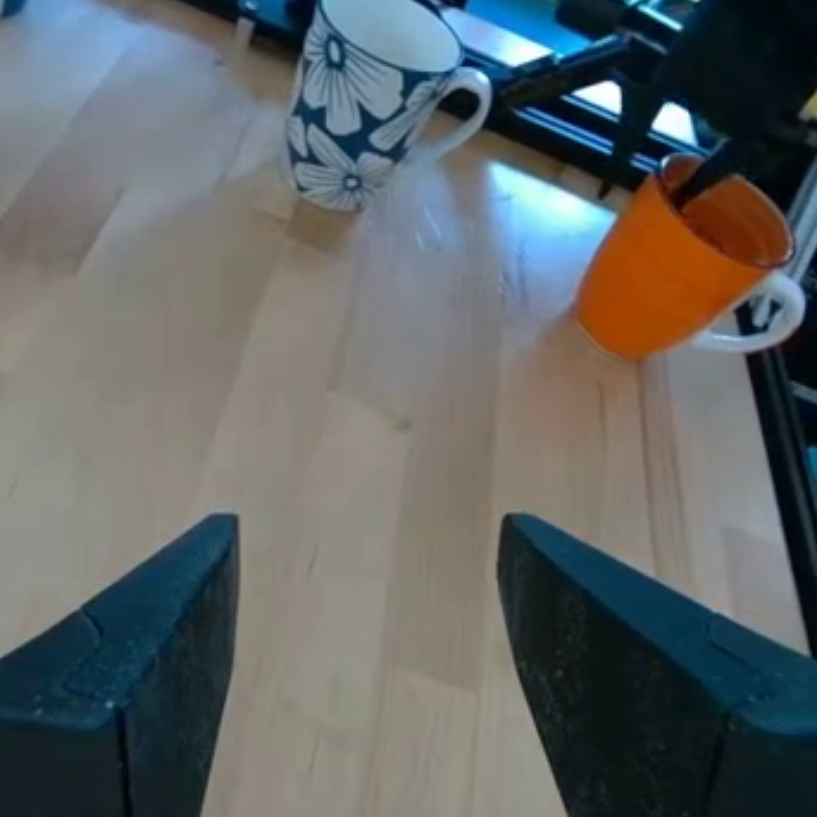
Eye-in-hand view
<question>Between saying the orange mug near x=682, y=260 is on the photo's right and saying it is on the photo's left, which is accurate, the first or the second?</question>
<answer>the first</answer>
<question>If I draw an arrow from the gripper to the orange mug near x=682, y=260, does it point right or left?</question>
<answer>right</answer>
